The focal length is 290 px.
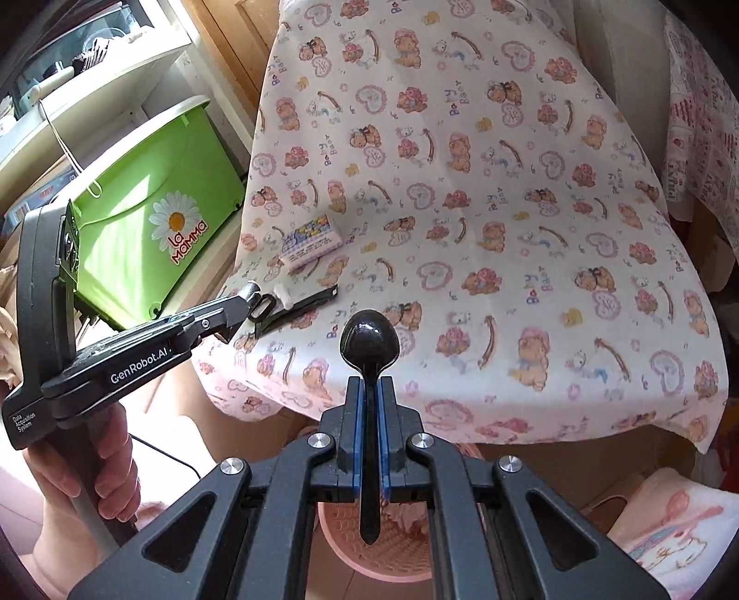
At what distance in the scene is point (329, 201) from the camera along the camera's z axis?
36.3cm

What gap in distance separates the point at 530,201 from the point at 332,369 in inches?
10.54

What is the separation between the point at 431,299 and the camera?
0.230 m

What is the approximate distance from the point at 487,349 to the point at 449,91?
0.257 meters

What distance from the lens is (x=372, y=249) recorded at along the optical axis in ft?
0.999

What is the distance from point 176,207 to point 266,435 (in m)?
0.498

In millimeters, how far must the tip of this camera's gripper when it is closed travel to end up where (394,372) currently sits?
73

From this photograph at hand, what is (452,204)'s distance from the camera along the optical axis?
0.989 ft

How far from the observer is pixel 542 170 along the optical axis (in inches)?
9.99

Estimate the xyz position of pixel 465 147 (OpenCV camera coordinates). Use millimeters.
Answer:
(107, -182, 263)

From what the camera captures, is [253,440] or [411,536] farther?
[253,440]

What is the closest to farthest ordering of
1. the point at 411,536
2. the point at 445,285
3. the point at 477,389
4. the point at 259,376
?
1. the point at 477,389
2. the point at 445,285
3. the point at 259,376
4. the point at 411,536

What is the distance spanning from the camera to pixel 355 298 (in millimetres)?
265

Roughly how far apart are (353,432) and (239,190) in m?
0.613

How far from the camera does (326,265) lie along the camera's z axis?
0.318 metres

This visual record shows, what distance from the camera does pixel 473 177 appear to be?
0.936ft

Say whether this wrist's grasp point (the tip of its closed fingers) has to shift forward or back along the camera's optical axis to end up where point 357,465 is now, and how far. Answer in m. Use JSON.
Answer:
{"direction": "back", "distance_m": 0.059}

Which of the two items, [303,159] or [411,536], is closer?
[303,159]

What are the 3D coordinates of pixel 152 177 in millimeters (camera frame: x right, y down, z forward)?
(-363, -223, 332)

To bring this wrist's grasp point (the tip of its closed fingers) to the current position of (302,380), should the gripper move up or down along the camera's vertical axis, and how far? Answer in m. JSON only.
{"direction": "down", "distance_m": 0.022}

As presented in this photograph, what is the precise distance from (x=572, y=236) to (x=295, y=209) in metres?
0.354

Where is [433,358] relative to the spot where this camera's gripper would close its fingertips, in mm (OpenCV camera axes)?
(44, -3, 66)

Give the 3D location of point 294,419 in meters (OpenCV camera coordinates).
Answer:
(-0.181, 0.264, 0.636)

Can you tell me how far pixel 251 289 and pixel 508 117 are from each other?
309 millimetres

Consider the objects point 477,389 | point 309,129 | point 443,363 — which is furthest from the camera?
point 309,129

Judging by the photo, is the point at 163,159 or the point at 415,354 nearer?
the point at 415,354

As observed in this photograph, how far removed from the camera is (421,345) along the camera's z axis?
0.675 ft
